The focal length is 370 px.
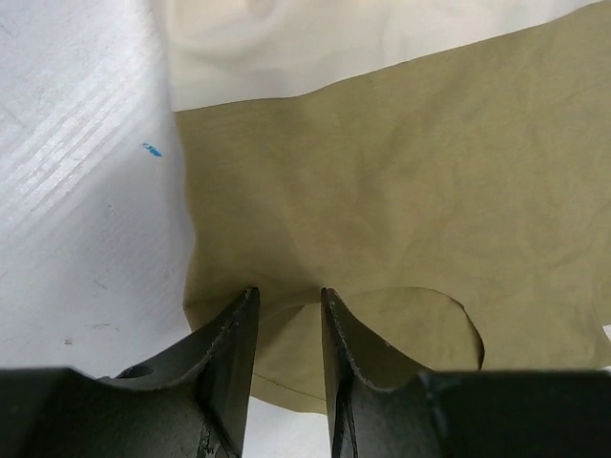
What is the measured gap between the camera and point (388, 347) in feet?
0.287

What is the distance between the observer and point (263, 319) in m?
0.156

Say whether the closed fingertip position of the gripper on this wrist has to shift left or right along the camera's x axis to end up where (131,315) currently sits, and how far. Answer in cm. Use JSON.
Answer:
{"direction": "left", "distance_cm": 6.0}

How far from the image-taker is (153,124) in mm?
121

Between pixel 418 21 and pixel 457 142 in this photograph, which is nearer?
pixel 418 21

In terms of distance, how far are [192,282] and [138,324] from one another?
27 mm

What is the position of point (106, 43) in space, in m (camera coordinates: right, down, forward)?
(-0.061, -0.056, 0.110)

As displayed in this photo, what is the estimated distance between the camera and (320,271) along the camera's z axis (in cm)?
15.4

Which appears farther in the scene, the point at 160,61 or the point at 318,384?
the point at 318,384

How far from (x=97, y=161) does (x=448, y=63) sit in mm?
131

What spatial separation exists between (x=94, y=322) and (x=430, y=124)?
149 mm

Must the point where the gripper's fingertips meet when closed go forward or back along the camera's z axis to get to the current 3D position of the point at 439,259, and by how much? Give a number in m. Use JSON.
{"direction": "forward", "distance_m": 0.025}

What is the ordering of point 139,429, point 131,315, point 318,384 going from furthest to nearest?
1. point 318,384
2. point 131,315
3. point 139,429

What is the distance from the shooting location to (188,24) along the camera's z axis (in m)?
0.114

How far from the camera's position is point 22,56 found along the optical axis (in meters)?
0.105

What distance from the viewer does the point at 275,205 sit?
14.0 centimetres

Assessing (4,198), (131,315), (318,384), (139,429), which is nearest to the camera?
(139,429)

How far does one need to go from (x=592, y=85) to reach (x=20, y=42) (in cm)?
22.0

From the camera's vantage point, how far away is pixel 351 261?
0.158 meters

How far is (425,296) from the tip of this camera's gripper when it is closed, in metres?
0.071

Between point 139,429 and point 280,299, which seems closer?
point 139,429

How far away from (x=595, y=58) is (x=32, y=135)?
222mm

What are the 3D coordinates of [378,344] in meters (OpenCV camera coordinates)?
(0.016, 0.027, 0.089)

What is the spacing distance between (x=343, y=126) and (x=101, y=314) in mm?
113

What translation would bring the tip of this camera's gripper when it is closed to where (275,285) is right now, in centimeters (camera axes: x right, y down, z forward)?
(-0.6, -0.3, 0.2)

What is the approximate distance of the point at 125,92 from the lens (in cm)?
11.5

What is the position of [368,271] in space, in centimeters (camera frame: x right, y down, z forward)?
(2.5, 1.7, 16.2)
